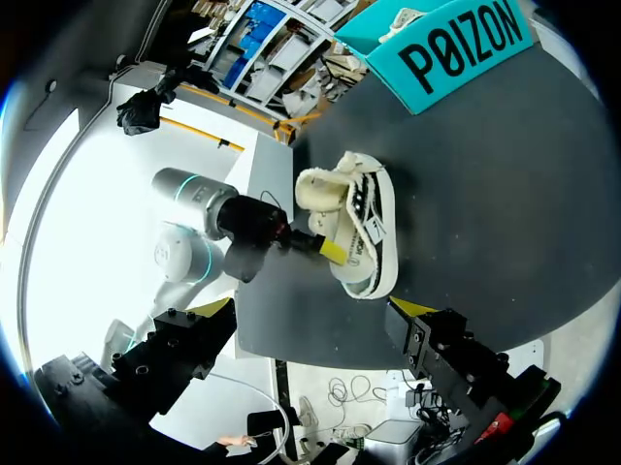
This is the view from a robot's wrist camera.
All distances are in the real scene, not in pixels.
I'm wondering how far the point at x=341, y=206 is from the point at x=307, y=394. 1646 millimeters
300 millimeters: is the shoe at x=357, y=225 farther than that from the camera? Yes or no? No
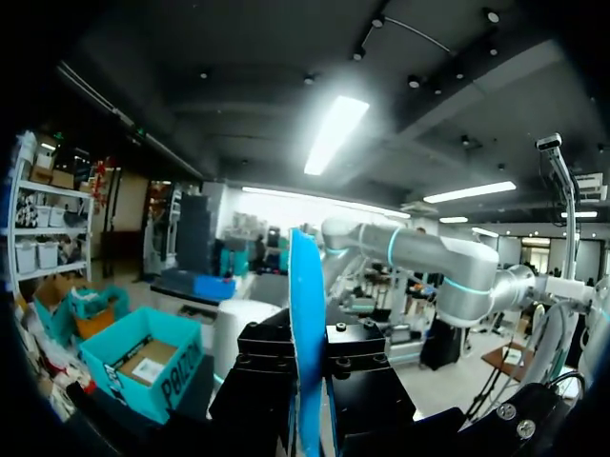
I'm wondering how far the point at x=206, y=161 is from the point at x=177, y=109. 1853 millimeters
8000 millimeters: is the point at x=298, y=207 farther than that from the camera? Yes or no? No
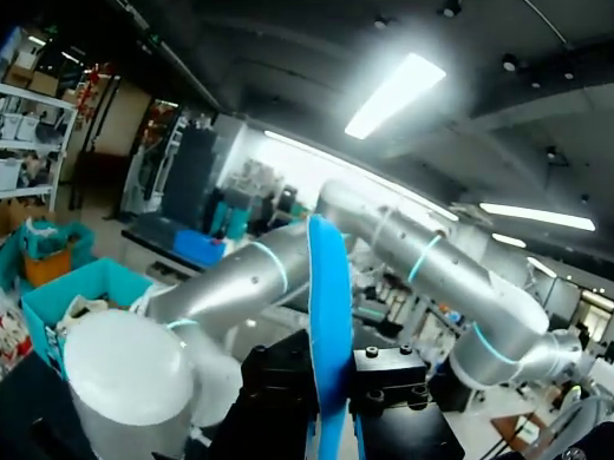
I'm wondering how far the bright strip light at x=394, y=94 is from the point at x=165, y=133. 3890 millimeters
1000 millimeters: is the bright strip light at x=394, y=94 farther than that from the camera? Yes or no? Yes
